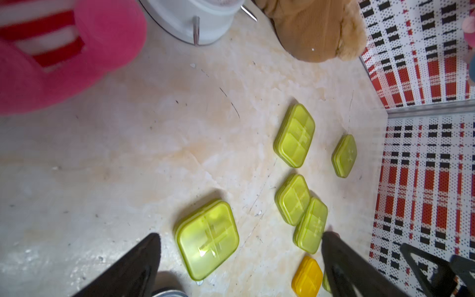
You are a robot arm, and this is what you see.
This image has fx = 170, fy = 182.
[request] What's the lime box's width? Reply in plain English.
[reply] About 7.2 centimetres, judging by the image.
